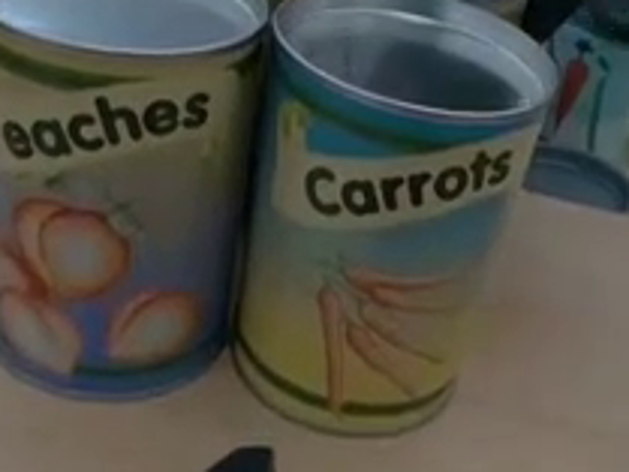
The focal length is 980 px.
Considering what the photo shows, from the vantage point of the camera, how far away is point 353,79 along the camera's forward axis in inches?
9.43

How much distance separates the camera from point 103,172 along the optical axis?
22.0 cm

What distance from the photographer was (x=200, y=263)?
0.799 ft

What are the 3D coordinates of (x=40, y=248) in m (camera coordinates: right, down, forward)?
(-0.063, 0.003, 0.233)

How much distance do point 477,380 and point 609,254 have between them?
0.334ft

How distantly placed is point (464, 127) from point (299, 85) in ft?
0.12

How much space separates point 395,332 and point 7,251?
96mm

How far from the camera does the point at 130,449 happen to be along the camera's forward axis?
0.24 m

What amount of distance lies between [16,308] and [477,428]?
0.414 ft

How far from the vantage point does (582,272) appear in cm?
34.6

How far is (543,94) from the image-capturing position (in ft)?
0.74

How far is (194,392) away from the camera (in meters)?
0.26

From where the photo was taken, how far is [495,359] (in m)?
0.30

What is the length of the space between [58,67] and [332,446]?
0.12 m

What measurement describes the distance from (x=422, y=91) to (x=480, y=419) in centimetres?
9.4

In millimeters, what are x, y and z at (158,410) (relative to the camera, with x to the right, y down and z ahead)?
(-40, 46, 257)

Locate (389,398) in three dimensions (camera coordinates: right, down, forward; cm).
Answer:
(2.1, 4.4, 25.8)

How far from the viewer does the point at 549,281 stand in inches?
13.27
